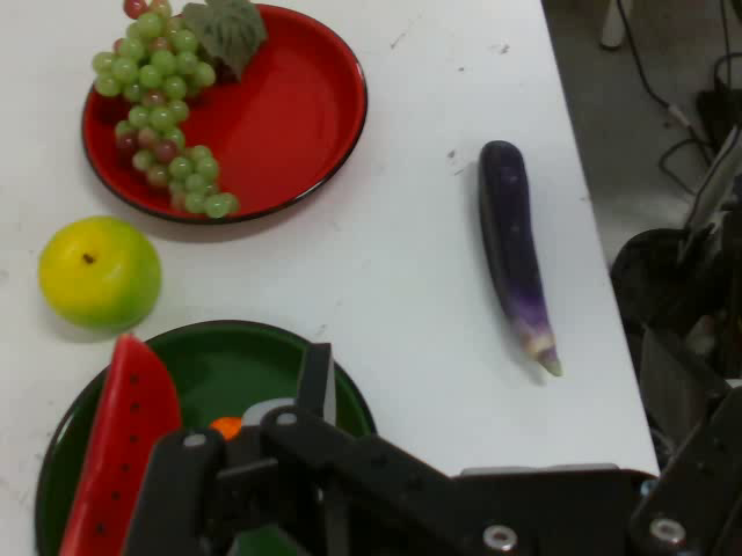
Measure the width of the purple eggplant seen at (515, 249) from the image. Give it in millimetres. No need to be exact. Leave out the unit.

35

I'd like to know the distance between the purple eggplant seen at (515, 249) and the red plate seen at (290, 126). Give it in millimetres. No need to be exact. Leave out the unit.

231

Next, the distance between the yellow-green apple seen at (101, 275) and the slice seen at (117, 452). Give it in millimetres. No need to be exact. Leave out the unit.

127

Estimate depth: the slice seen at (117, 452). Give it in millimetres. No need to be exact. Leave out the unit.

424

